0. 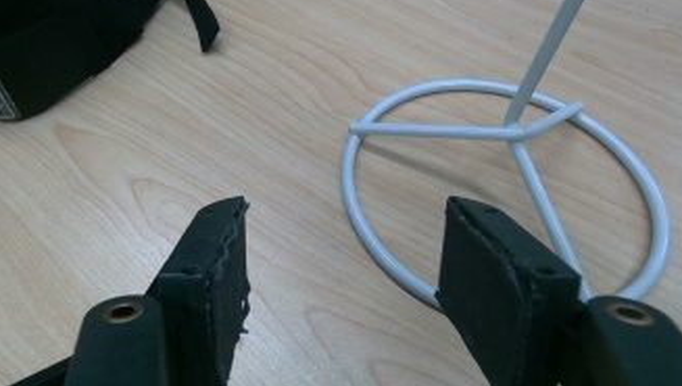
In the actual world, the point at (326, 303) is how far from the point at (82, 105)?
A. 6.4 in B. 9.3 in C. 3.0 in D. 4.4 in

A. 6.4 in

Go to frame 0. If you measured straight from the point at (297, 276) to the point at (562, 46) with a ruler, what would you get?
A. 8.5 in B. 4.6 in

A. 8.5 in

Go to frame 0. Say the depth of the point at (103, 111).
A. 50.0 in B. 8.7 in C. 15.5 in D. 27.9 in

B. 8.7 in

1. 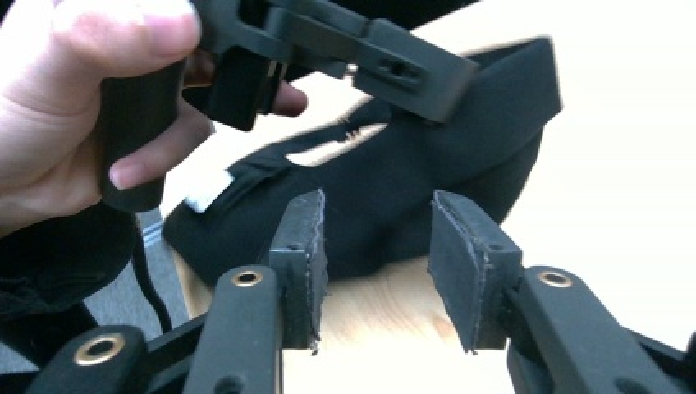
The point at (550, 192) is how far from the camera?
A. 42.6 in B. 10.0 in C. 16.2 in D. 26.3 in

B. 10.0 in

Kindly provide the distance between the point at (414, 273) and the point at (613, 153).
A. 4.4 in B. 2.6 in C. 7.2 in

C. 7.2 in

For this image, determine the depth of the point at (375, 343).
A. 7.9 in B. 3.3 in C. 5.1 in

A. 7.9 in

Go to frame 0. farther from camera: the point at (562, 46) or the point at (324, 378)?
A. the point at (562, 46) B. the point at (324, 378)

A. the point at (562, 46)

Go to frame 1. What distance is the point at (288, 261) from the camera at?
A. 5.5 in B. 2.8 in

B. 2.8 in

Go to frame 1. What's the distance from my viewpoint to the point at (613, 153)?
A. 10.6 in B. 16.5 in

A. 10.6 in

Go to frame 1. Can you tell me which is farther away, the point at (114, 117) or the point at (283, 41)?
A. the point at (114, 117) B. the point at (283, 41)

A. the point at (114, 117)

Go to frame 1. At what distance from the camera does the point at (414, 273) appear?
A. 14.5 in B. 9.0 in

B. 9.0 in

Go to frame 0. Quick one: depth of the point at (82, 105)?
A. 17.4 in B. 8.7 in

B. 8.7 in

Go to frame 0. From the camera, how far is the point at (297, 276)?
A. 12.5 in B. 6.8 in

B. 6.8 in

